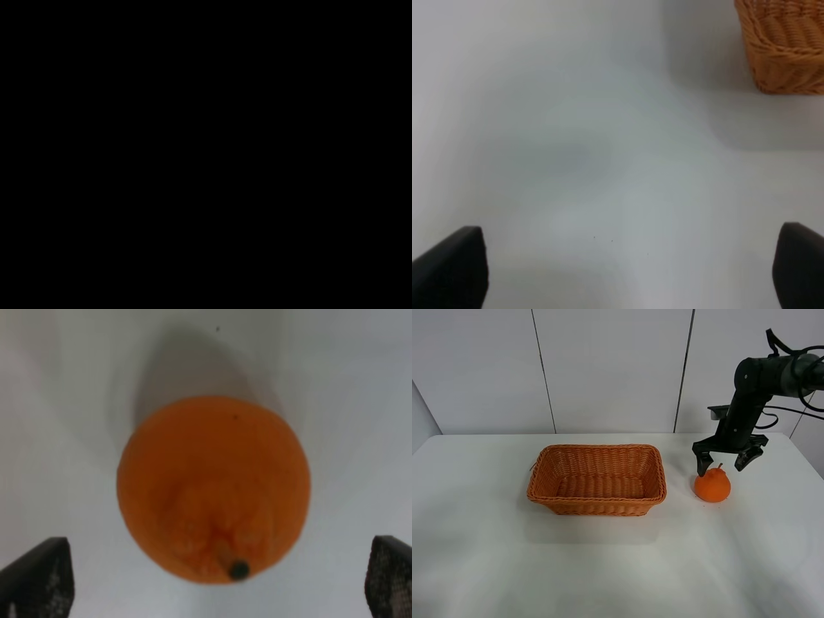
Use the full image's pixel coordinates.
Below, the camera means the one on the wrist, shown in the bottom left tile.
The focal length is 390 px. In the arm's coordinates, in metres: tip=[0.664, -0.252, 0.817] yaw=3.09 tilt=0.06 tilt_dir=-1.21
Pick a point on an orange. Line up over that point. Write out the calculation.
Orange: at (212, 483)
Spot straight below the gripper: (219, 548)
Offset right in the picture ≈ -0.002 m
Offset up in the picture ≈ 0.017 m
Picture right, in the arm's axes = (cos(yaw), sin(yaw)) = (cos(3.09), sin(3.09)) = (-0.999, 0.052)
Picture up, in the arm's axes = (-sin(yaw), cos(yaw)) = (-0.052, -0.999)
Move = offset right × picture right + offset up × picture up = -0.002 × (-0.999, 0.052) + 0.017 × (-0.052, -0.999) = (0.001, -0.017) m
Goal = tip + move = (0.664, -0.252) + (0.001, -0.017) = (0.665, -0.269) m
Length of the move = √(0.001² + (-0.017)²) = 0.017 m
Lined up before the move (within 0.02 m)? 0.017 < 0.02, so yes
